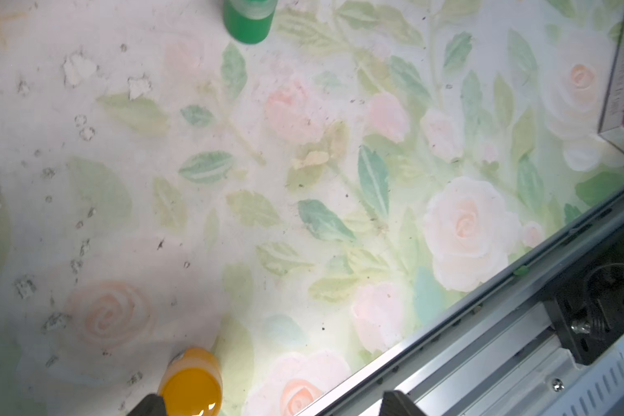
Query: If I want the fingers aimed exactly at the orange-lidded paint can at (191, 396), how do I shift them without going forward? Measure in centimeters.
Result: left 4.1, down 3.9
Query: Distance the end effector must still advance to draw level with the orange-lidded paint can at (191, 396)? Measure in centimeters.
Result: 2.8
